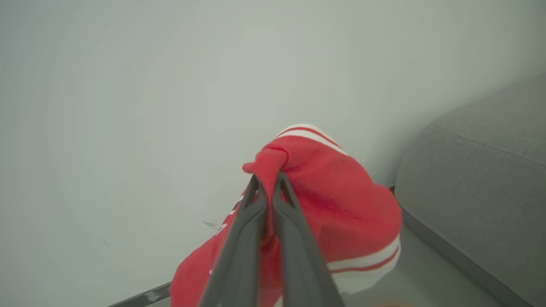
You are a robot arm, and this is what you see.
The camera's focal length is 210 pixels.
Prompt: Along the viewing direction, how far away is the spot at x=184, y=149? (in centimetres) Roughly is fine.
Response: Maybe 38 cm.

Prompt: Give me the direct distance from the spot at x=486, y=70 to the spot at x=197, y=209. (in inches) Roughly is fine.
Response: ~36 in

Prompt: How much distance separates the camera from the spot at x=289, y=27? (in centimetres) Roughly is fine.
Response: Looks like 35 cm.

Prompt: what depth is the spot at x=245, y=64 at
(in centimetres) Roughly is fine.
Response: Close to 35 cm.

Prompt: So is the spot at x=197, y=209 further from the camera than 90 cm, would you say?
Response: No

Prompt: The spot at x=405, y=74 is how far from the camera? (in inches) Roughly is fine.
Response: 19 in or so.

